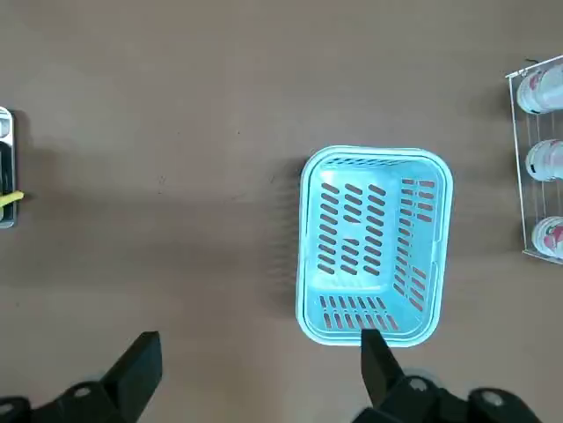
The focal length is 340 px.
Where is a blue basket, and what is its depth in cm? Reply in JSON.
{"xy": [374, 242], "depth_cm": 61.0}
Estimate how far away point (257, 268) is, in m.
0.613
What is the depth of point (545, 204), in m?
0.600
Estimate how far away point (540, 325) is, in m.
0.631
